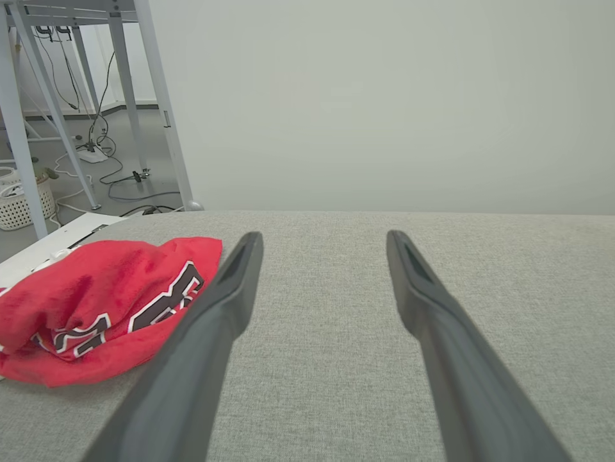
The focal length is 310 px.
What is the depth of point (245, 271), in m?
0.085
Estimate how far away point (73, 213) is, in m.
1.214
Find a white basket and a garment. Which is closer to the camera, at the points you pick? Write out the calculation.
White basket: at (6, 210), depth ~ 107.6 cm
Garment: at (65, 329), depth ~ 20.8 cm
Depths: 20.8 < 107.6
Closer to the camera: garment
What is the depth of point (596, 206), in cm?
64.3
